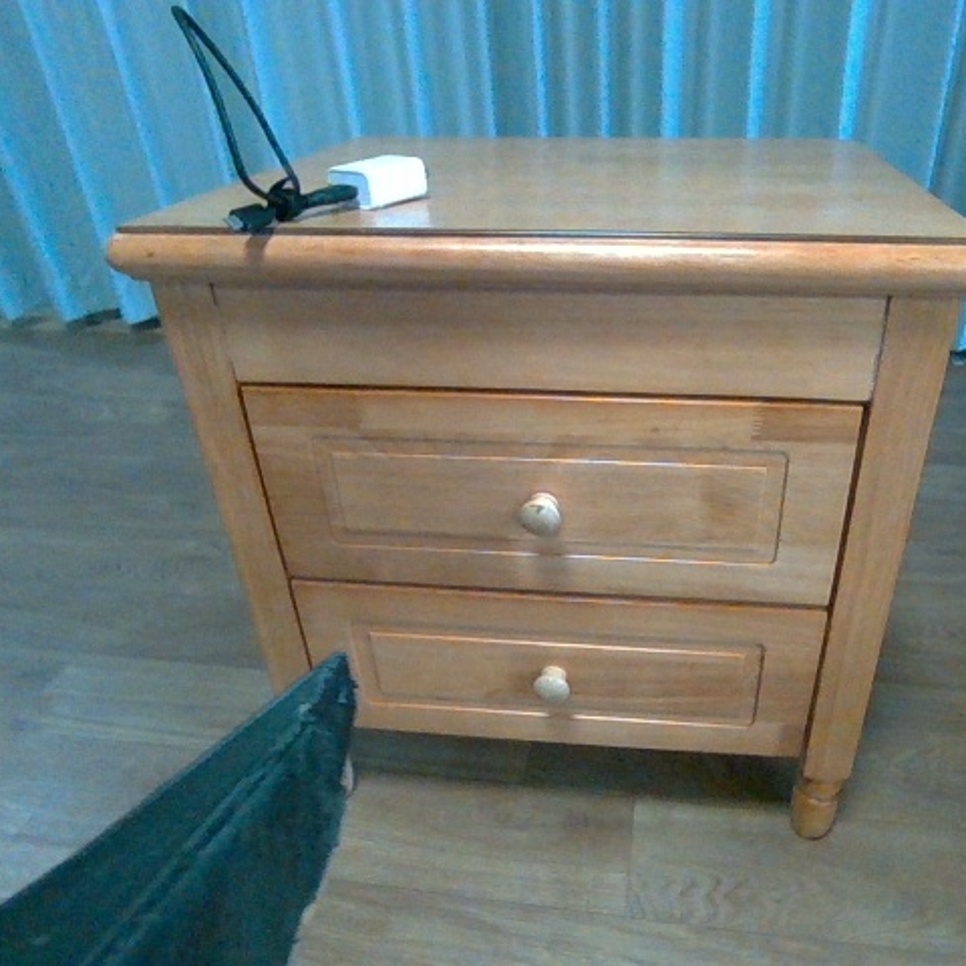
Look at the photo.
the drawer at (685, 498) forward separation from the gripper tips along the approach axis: 35.1 cm
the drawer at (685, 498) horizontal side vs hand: right
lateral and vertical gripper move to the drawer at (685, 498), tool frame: 4.9 cm to the right, then 18.1 cm down
